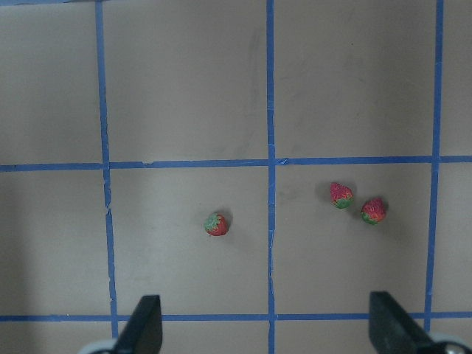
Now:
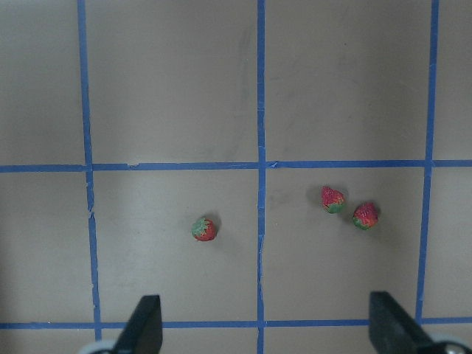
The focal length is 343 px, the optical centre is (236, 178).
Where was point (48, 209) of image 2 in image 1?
[67, 206]
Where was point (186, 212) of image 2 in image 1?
[199, 208]
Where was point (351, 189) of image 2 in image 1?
[359, 184]
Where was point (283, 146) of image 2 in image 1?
[292, 143]
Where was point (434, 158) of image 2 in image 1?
[441, 154]
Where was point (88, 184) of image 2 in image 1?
[105, 181]
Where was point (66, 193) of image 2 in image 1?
[84, 190]
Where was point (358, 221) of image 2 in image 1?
[366, 216]
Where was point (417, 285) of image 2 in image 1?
[426, 280]
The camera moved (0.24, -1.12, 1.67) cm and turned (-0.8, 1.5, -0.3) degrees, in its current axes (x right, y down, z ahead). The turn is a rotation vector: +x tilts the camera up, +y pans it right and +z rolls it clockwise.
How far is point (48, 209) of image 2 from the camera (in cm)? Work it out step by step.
In image 1: (67, 206)
Lens distortion: small
With the camera's turn undone = (67, 206) rotated by (0.8, -1.5, 0.3) degrees = (56, 201)
Shift in x = 56 - 48 = 8 px, too small to triangulate
Depth by eye ≈ 48.4 cm
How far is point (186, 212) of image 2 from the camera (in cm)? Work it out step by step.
In image 1: (199, 208)
Lens distortion: small
With the camera's turn undone = (199, 208) rotated by (0.8, -1.5, 0.3) degrees = (190, 203)
Shift in y = 203 - 212 = -9 px, too small to triangulate
Depth by eye ≈ 48.6 cm
